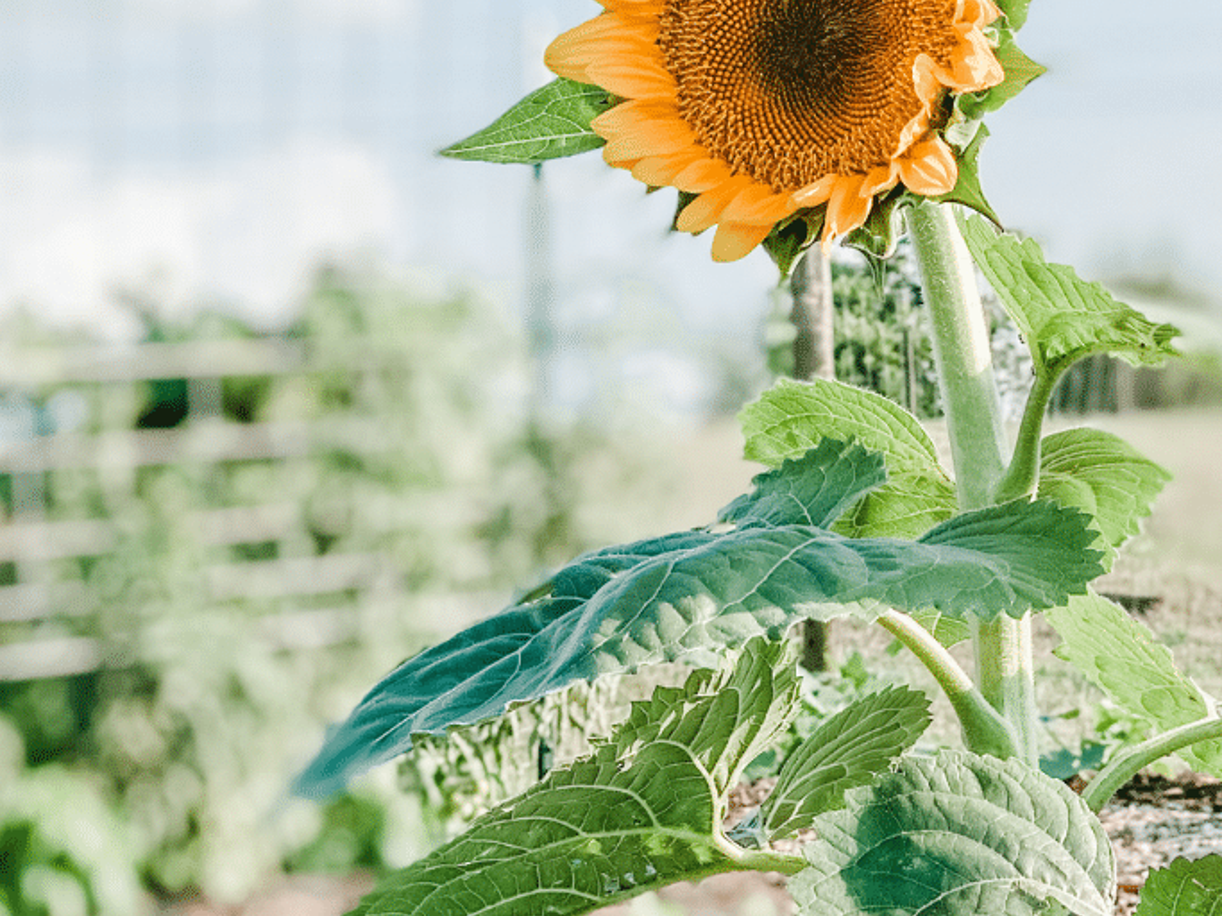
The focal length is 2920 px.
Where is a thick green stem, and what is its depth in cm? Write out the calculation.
Pixel: (974, 442)
Edge pixels: (936, 206), (1024, 759)
Span in the image = sqrt((1024 - 936)**2 + (759 - 206)**2) = 560 px
Real span ~ 17.6 cm
Distance = focal length * real span / span in the image = 2920 * 17.6 / 560 = 91.8 cm
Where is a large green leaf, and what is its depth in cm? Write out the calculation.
Pixel: (716, 596)
Edge pixels: (305, 771), (1081, 516)
Span in the image = sqrt((1081 - 305)**2 + (771 - 516)**2) = 817 px
Real span ~ 22.3 cm
Distance = focal length * real span / span in the image = 2920 * 22.3 / 817 = 79.7 cm
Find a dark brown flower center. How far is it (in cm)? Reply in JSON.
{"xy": [806, 31], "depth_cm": 91.2}
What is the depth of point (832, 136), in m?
0.902
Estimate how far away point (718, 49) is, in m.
0.930
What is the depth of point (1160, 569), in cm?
114.6
